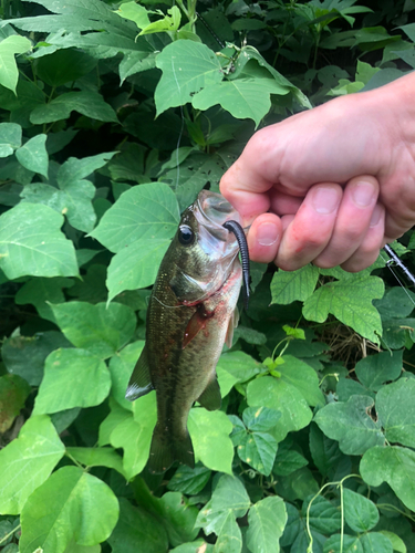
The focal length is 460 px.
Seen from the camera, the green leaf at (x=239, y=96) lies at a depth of 418 mm.
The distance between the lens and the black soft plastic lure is 303 mm.
